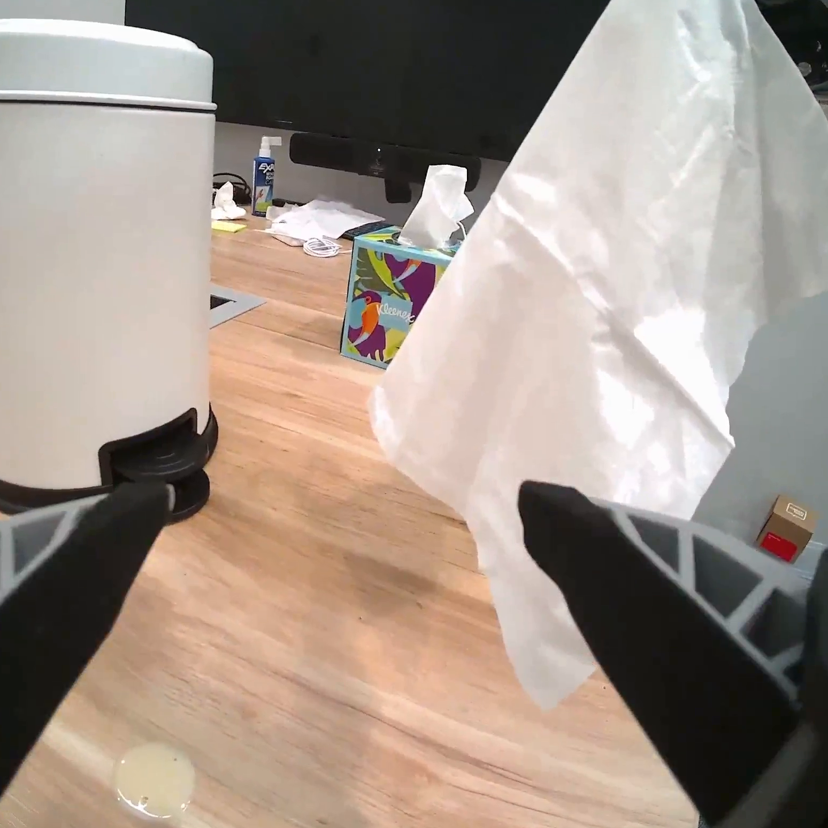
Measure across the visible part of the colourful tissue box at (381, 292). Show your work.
True size ~ 13.4 cm
Opposite edges: (350, 357), (404, 245)
Size in pixels = sqrt((404 - 350)**2 + (357 - 245)**2) = 124 px
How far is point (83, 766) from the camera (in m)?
0.18
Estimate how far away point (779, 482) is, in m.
1.18
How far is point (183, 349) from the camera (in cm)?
31.7
